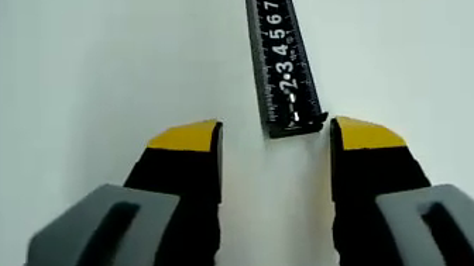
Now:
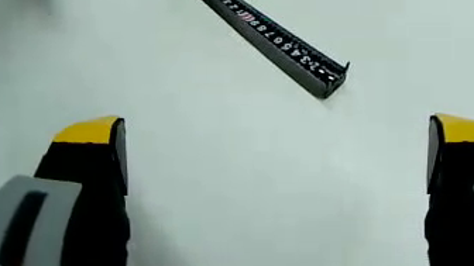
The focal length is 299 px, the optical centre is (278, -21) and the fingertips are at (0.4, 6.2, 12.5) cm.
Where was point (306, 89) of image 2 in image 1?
[262, 104]
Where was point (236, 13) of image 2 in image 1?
out of view
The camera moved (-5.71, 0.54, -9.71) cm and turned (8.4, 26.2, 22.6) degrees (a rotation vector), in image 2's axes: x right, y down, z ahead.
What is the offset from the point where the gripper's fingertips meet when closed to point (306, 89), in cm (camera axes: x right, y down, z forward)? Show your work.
Match in image 1: (262, 104)
Lens distortion: small
Corrected for the turn = (262, 104) rotated by (-8.4, -26.2, -22.6) degrees = (180, 201)
Parallax in x = 180 - 306 = -126 px
Pixels from centre = 180 - 278 = -98 px
Depth = (focal length × move right - pixels from centre × move ahead) / parallax = (299 × (-5.71) - (-98) × (-9.71)) / (-126) = (-1707.29 - 951.58) / (-126) = -2658.87 / (-126) = 21.1 cm
Right of the camera ≈ 2.1 cm
Down from the camera ≈ 8.2 cm
From the fingertips = (right, down, depth) - fingertips = (2.1, 8.2, 21.1) - (0.4, 6.2, 12.5) = (1.7, 2.0, 8.6) cm
Would the fingertips close on that exact spot? no
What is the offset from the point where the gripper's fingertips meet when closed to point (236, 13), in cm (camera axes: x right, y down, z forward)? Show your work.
Match in image 1: out of view, so can't triangulate
Depth by eye ≈ 26.7 cm
Right of the camera = (x - centre x) × depth / focal length = (236 - 278) × 26.7 / 299 = -3.8 cm
Down from the camera = (y - centre y) × depth / focal length = (13 - (-21)) × 26.7 / 299 = 3.0 cm
From the fingertips = (right, down, depth) - fingertips = (-3.8, 3.0, 26.7) - (0.4, 6.2, 12.5) = (-4.2, -3.2, 14.2) cm
Would the fingertips close on that exact spot? no
